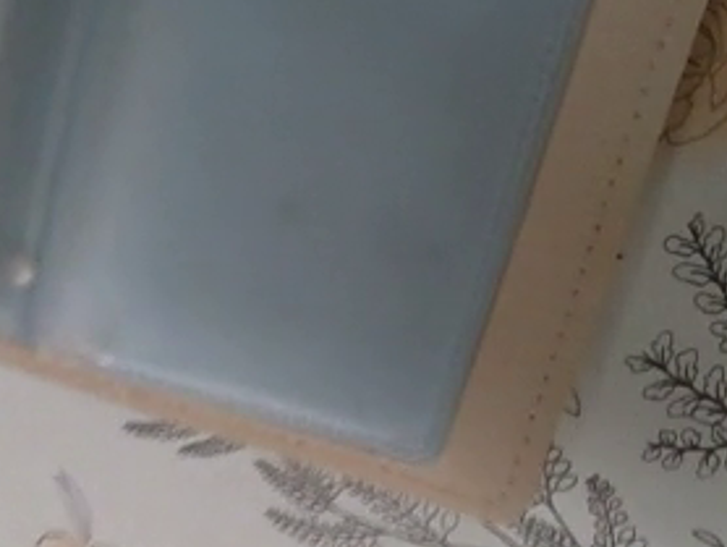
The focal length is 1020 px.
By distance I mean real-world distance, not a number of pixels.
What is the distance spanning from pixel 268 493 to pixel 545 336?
4.7 cm

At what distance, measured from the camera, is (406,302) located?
14.5cm

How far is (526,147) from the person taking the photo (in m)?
0.144

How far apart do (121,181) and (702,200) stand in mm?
79

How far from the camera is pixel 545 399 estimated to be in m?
0.150

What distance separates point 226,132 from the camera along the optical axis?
0.143 metres

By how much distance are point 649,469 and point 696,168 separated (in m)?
0.042

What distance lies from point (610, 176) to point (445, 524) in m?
0.054

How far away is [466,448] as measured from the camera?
0.489ft

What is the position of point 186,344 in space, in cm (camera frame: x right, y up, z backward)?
(-2.5, -1.0, -14.5)

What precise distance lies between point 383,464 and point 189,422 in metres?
0.029

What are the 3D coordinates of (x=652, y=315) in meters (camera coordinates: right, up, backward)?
(0.039, -0.006, -0.150)

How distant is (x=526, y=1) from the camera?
0.465 ft

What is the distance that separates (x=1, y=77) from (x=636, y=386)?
99mm

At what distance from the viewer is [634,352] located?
150 mm

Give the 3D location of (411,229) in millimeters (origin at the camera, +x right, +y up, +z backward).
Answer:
(6, 6, -144)

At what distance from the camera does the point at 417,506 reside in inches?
6.03

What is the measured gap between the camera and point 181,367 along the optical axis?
0.146 meters
